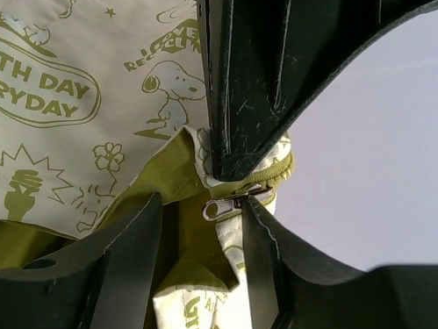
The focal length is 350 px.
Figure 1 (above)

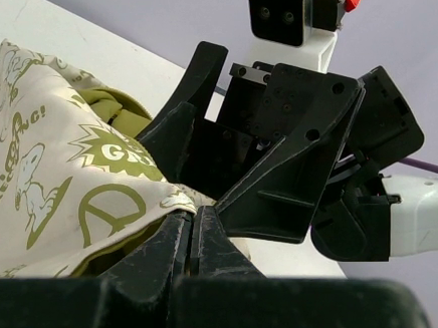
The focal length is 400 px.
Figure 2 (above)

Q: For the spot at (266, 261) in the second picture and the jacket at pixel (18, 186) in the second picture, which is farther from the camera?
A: the spot at (266, 261) in the second picture
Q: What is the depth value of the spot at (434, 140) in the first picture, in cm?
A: 67.2 centimetres
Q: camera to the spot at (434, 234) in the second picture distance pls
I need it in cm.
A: 32.8 centimetres
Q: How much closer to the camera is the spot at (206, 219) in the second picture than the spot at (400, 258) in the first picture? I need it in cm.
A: 56.3 centimetres
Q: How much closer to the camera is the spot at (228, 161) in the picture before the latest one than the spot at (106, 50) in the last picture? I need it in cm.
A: 49.9 centimetres
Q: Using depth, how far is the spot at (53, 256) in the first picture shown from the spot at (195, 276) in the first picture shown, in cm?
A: 8.7 centimetres
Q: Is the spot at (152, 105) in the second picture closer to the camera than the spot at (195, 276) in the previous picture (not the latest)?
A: no
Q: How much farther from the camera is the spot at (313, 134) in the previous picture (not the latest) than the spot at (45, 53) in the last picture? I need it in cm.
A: 23.9 centimetres
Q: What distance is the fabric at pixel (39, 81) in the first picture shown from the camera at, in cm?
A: 19.5 centimetres
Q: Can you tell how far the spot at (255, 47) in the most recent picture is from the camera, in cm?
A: 28.3 centimetres
